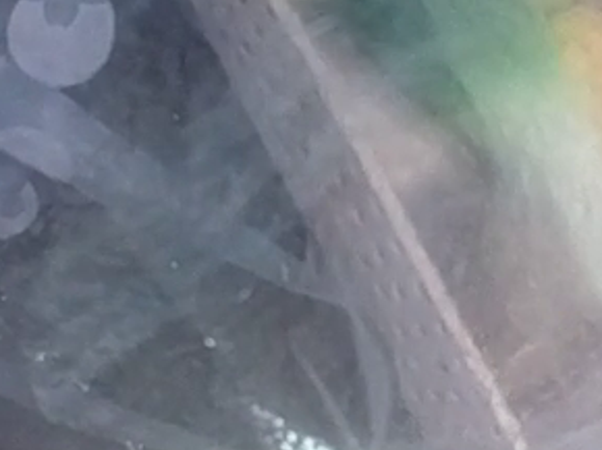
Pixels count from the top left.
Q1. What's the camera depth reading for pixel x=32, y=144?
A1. The camera is 26.1 cm from pixel x=32, y=144.

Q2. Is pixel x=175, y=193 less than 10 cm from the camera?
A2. No

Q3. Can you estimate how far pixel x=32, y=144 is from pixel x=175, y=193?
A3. Approximately 6.1 cm.

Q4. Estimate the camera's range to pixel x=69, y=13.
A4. I'd estimate 27.2 cm.

